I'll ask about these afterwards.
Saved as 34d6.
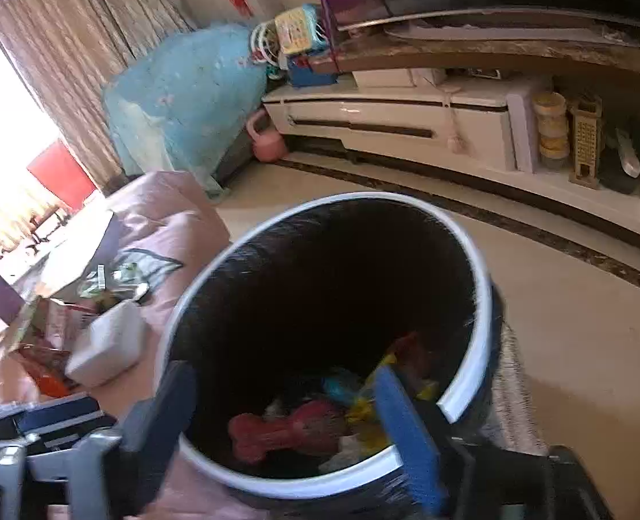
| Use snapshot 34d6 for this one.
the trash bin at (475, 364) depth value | 0.126 meters. |
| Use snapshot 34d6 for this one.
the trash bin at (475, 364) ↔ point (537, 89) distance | 0.858 meters. |
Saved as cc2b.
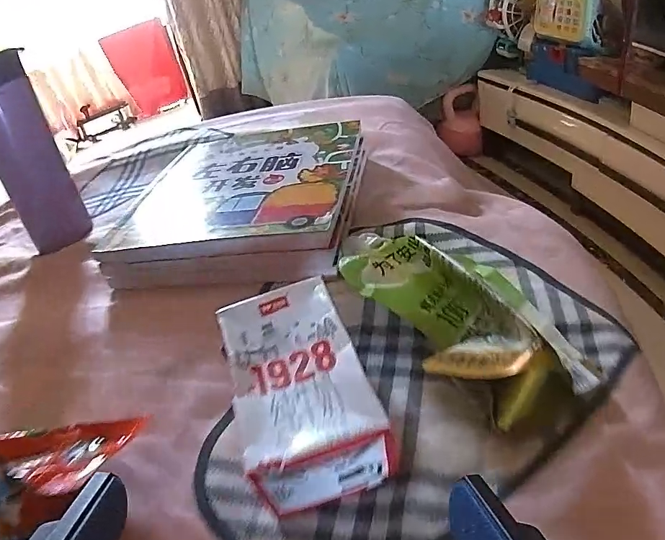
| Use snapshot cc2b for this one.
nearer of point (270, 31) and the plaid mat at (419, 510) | The plaid mat at (419, 510). |
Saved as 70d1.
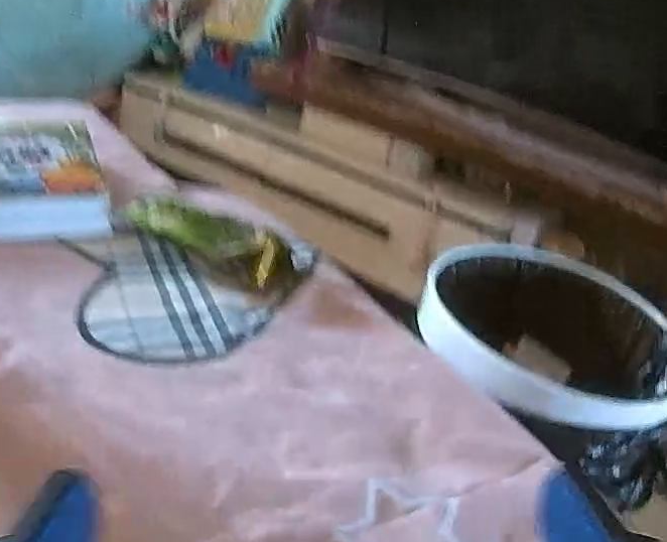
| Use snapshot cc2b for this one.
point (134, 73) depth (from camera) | 2.766 meters. |
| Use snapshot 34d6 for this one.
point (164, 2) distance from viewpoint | 1.739 meters. |
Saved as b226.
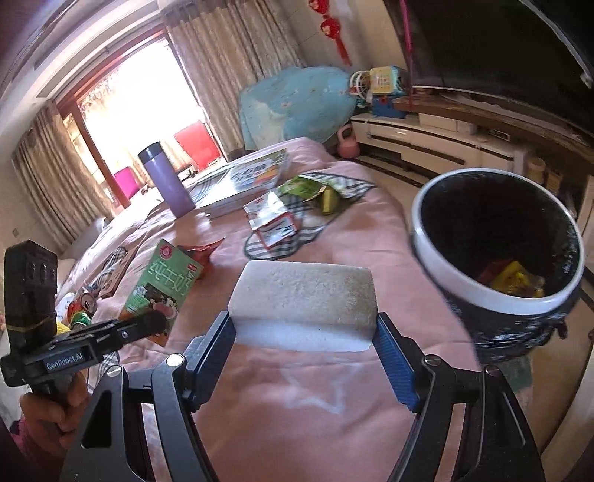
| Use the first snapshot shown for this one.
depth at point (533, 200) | 0.805 meters. |
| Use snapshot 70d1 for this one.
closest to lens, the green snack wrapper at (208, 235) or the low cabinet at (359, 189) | The green snack wrapper. |
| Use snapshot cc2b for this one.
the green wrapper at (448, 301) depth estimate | 0.173 meters. |
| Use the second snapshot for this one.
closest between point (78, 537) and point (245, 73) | Point (78, 537). |
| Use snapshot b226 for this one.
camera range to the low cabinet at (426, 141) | 0.902 meters. |
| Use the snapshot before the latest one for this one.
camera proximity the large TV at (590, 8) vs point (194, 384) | Point (194, 384). |
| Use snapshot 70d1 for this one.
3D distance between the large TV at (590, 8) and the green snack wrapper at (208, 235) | 1.106 meters. |
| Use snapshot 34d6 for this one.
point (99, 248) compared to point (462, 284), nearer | Point (462, 284). |
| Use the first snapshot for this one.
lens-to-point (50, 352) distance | 0.239 meters. |
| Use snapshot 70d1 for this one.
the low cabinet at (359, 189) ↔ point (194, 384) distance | 1.026 meters. |
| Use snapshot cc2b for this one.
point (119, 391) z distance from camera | 0.191 meters. |
